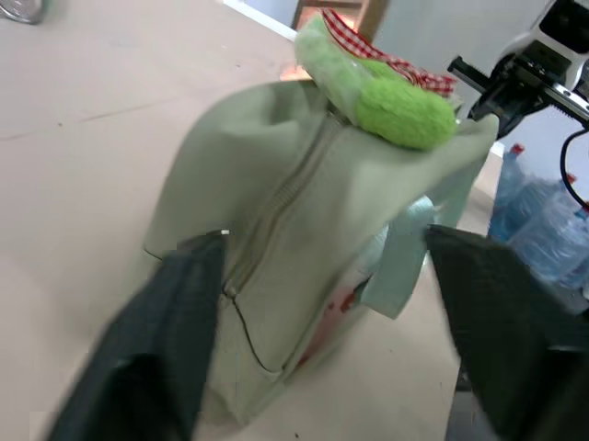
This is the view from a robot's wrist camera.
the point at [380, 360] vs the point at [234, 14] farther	the point at [234, 14]
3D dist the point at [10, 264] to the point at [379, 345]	0.247 m
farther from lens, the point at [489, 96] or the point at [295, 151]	the point at [489, 96]
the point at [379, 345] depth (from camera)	0.260 m
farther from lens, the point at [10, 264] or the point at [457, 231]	the point at [10, 264]
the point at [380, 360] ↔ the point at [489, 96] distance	0.229 m
